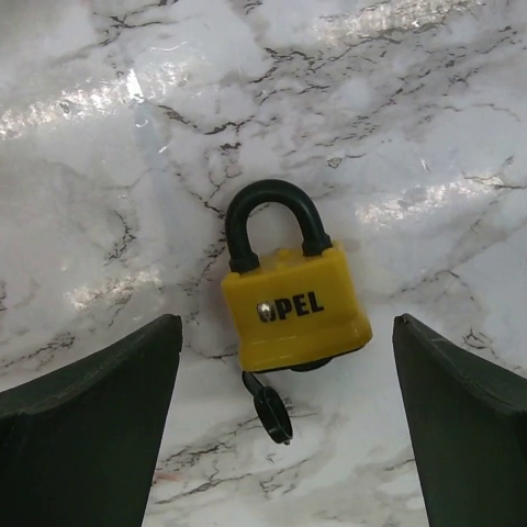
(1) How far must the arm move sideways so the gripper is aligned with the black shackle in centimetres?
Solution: 0.7 centimeters to the left
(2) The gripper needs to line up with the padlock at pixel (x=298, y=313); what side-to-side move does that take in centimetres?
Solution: 0.4 centimeters to the right
